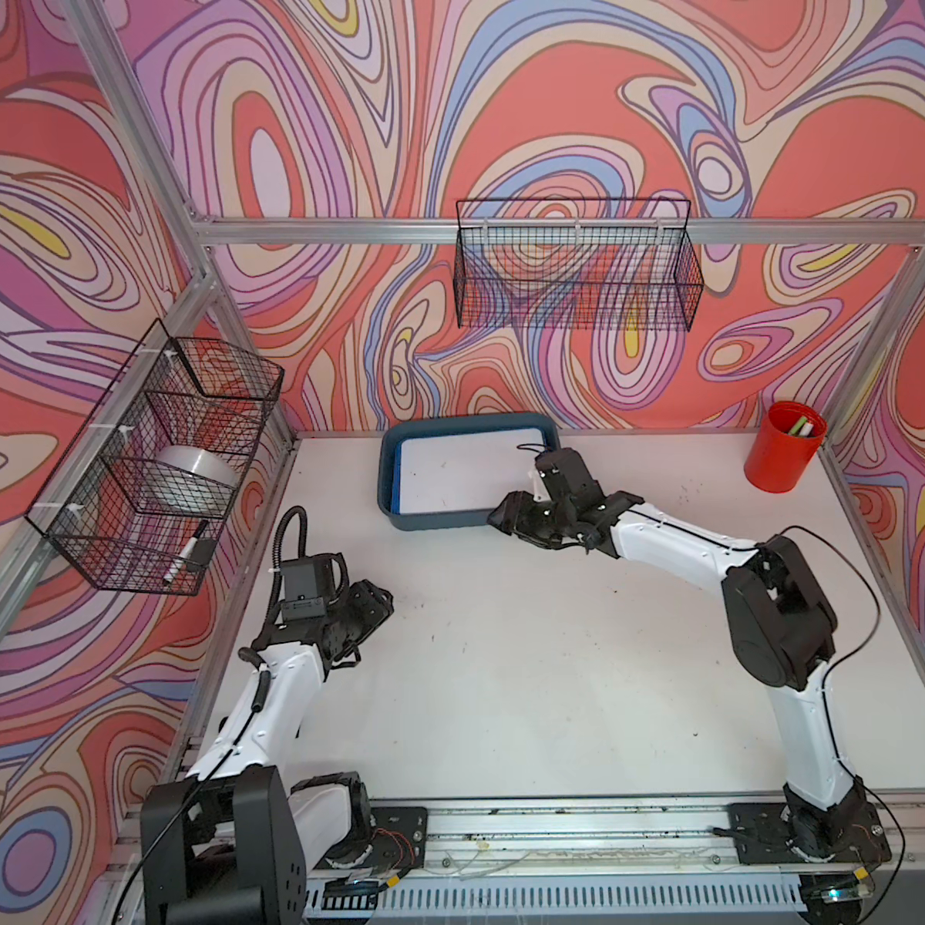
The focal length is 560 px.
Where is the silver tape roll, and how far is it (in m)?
(203, 475), 0.711 m
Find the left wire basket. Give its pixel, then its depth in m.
(146, 483), 0.716 m
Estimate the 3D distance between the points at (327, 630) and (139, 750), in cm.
41.8
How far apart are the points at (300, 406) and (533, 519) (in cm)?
65.7
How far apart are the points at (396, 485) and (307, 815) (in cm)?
63.2
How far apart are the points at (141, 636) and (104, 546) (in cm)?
18.9
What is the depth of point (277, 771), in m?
0.428
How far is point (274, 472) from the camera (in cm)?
122.0
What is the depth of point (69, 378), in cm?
68.4
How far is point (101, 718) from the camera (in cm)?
73.2
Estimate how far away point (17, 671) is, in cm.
62.2
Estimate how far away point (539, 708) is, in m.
0.868
